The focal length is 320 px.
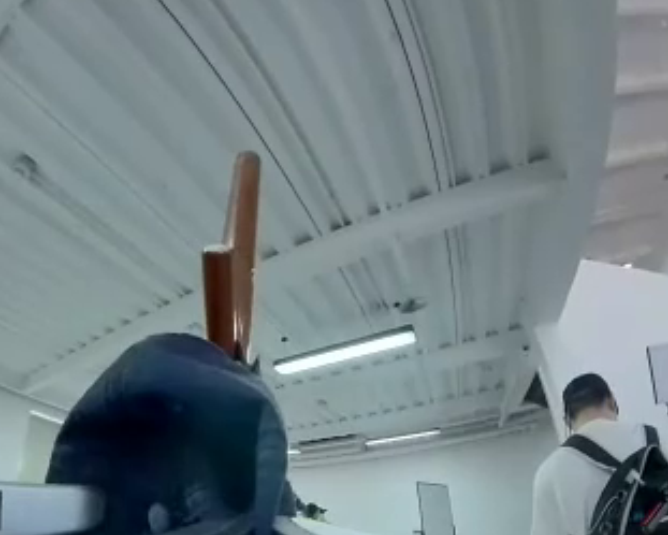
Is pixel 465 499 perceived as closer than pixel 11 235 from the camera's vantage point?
No

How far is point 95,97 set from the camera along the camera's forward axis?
1.32 metres

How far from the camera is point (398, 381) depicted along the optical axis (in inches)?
158.36

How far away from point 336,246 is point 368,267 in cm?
45.3

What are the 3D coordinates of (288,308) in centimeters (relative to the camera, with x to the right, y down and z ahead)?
(-36.4, 32.7, 265.9)

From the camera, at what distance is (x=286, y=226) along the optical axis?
2078 millimetres

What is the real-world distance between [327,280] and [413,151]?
1.07 m

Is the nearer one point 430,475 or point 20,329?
point 20,329

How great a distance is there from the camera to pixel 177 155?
1630mm

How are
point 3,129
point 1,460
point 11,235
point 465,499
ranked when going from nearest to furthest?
point 3,129 < point 11,235 < point 1,460 < point 465,499

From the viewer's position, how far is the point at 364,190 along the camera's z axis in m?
1.97

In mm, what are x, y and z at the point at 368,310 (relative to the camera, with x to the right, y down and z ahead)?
(294, 353, 2781)

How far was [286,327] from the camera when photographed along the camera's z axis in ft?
9.34

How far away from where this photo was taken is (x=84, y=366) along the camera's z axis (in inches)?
102.08

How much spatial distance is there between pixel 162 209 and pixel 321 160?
3.170 ft

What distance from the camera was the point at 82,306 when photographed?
228.9cm

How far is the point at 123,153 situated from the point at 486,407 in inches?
224.55

